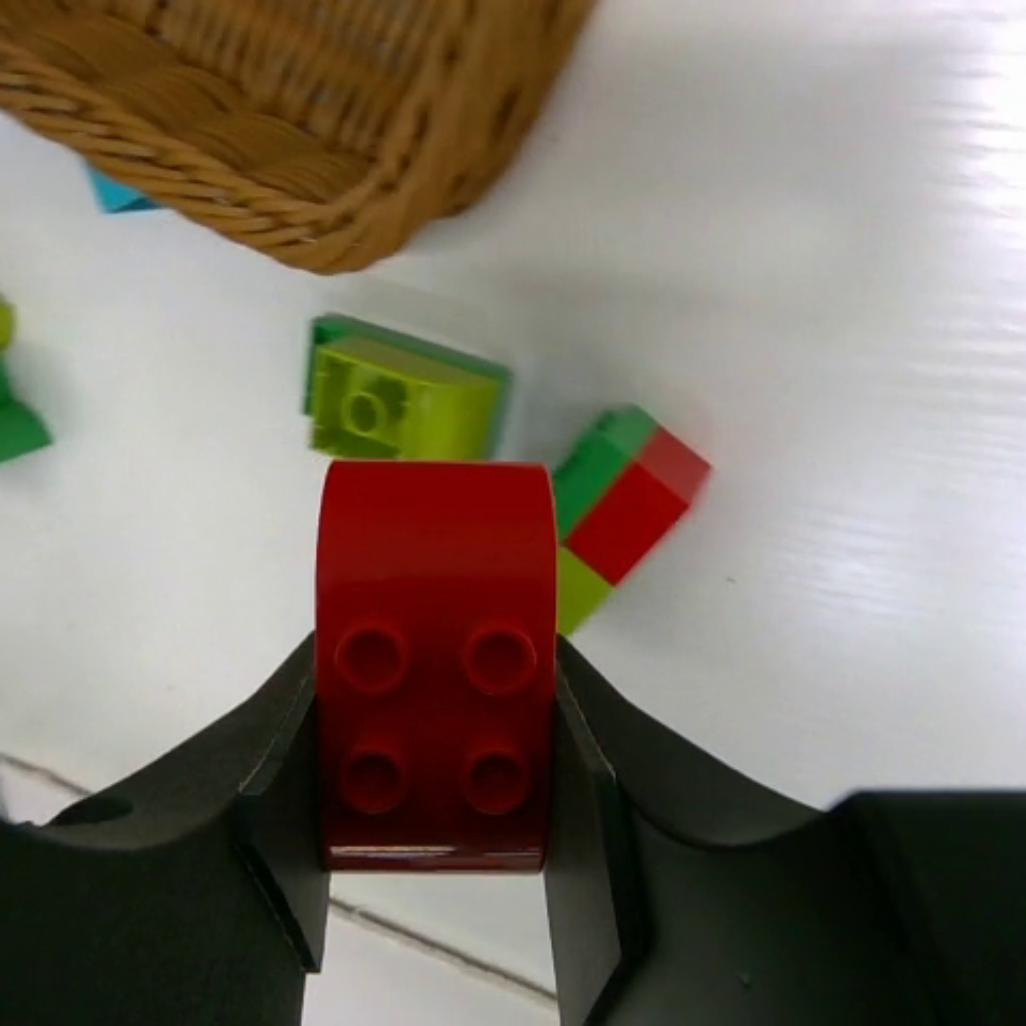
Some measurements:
Q: width of the red lego at (432, 550)?
A: 31mm
Q: How far off is the brown wicker tray at (304, 127) from the red lego at (432, 550)?
A: 174mm
Q: How much length does the red lego at (432, 550) have?
A: 55mm
Q: What's the camera's distance to the square lime brick at (385, 400)?
A: 231mm
Q: which is deeper the red lego at (432, 550) or the brown wicker tray at (304, 127)
A: the brown wicker tray
